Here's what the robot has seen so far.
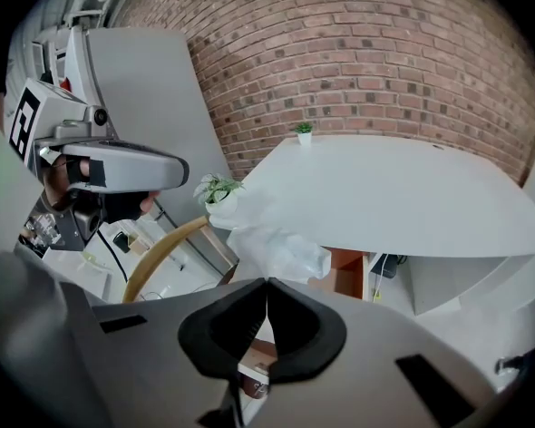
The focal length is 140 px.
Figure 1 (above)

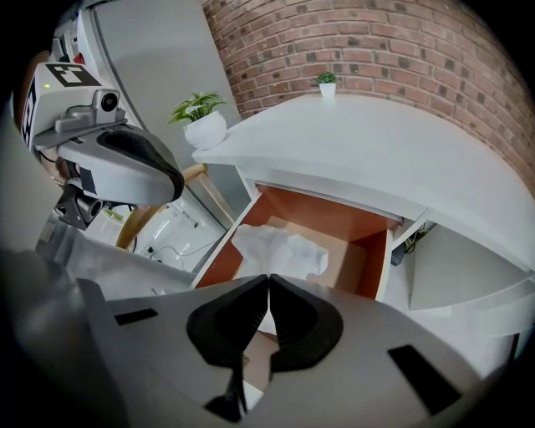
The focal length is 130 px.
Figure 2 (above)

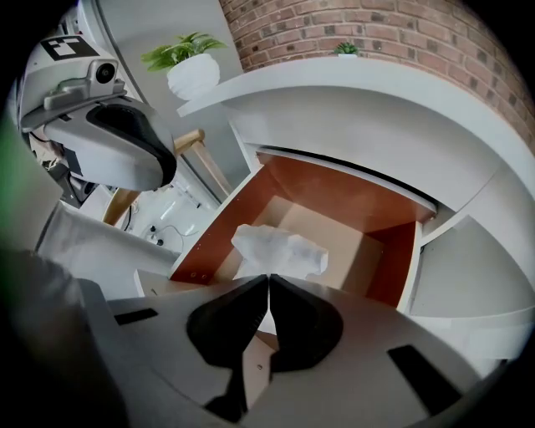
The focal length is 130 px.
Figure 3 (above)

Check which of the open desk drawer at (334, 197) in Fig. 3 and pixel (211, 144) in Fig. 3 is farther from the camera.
Pixel (211, 144) in Fig. 3

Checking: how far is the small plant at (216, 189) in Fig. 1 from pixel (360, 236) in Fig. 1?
0.229 m

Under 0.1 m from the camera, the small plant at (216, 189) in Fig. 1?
No

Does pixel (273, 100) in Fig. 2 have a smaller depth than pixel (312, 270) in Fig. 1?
No

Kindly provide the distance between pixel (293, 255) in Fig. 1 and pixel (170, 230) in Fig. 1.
0.608 m

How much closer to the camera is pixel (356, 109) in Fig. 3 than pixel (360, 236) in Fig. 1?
0.099 m

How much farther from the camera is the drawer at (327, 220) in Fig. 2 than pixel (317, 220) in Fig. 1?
0.049 m

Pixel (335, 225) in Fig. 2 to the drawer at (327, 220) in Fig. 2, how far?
0.024 m

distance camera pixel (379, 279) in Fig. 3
0.154 m

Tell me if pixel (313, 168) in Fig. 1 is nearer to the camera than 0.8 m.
Yes

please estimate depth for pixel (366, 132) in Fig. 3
0.081 m

